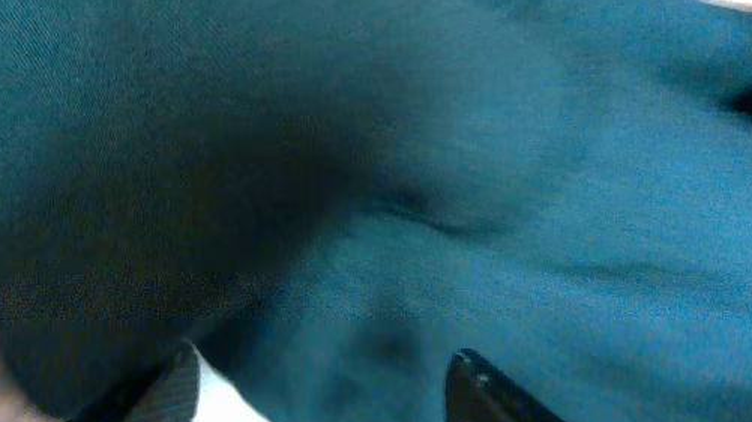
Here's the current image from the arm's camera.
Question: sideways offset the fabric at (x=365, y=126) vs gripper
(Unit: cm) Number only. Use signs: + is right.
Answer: 1.1

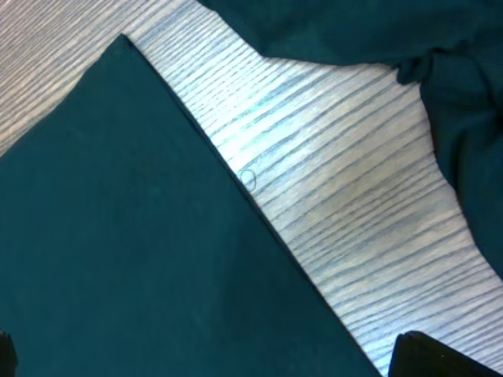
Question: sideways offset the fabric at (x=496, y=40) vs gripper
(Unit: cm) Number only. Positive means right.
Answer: 15.9

